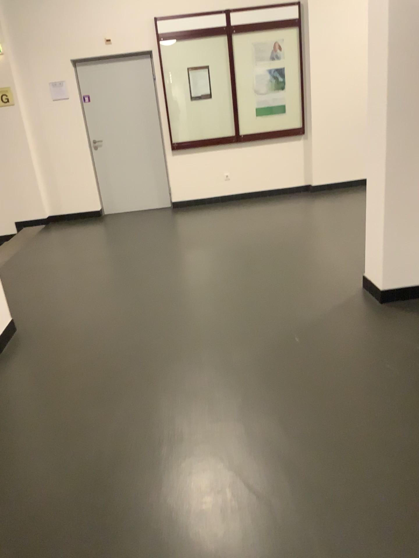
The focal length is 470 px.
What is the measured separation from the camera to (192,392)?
2361mm

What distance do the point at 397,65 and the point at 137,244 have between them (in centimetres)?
311

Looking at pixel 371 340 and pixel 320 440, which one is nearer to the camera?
pixel 320 440

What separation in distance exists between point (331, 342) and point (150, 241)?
9.03 feet

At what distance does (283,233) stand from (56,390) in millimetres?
2992

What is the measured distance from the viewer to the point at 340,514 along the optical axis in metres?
1.59

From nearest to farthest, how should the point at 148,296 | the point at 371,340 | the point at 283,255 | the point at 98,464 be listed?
the point at 98,464
the point at 371,340
the point at 148,296
the point at 283,255

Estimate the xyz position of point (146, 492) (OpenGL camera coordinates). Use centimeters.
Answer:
(-24, -84, -177)

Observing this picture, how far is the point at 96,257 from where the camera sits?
185 inches

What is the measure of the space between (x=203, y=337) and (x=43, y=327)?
1.18 meters

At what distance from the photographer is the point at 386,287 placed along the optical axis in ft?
9.82

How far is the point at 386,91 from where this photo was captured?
2619 millimetres

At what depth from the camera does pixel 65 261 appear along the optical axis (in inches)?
184

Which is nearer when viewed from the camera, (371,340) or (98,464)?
(98,464)

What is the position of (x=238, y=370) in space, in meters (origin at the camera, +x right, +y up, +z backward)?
(0.16, -0.53, -2.51)

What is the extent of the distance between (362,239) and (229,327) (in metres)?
2.02

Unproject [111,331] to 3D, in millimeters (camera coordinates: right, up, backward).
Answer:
(-650, -391, -3111)

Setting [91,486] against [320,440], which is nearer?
[91,486]

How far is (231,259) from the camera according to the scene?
4199 millimetres

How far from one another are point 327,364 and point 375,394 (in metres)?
0.34

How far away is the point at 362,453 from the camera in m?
1.85

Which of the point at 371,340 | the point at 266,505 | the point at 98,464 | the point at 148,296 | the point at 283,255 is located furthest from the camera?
the point at 283,255

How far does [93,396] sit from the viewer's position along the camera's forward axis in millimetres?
2404
